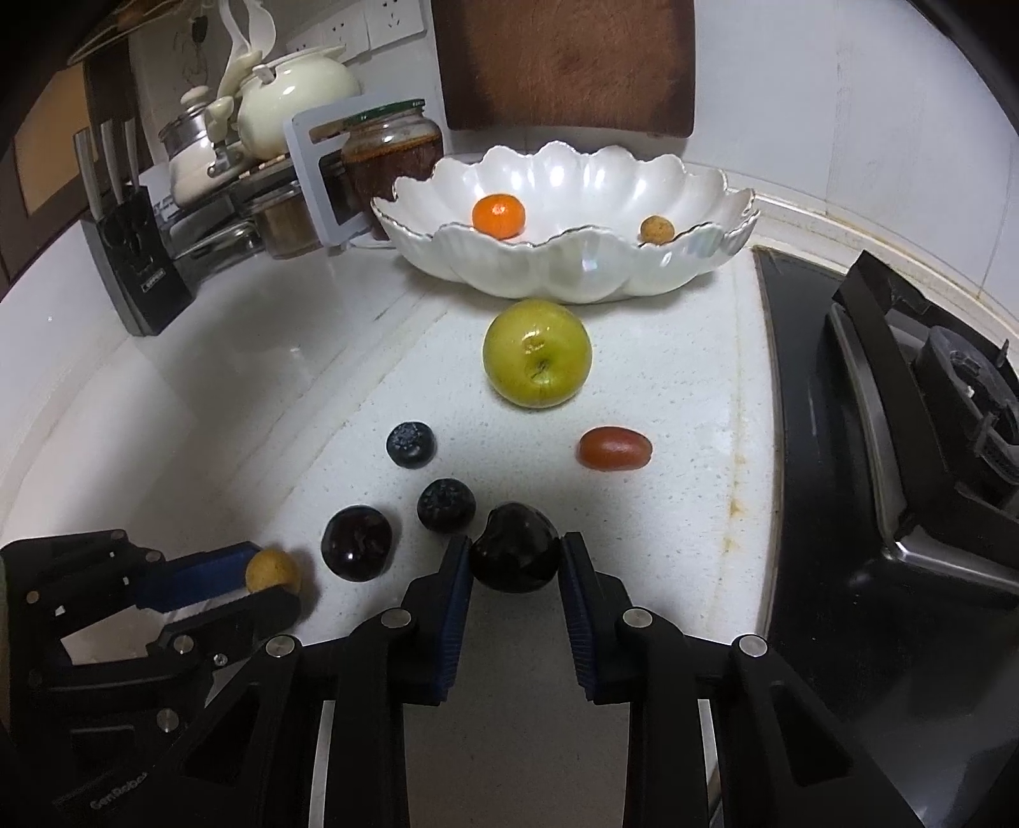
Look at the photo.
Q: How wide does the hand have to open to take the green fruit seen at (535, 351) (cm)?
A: 4.6 centimetres
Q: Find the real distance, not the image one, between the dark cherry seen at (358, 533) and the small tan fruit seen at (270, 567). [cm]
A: 3.7 centimetres
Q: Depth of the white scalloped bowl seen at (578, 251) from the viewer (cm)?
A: 16.2 centimetres
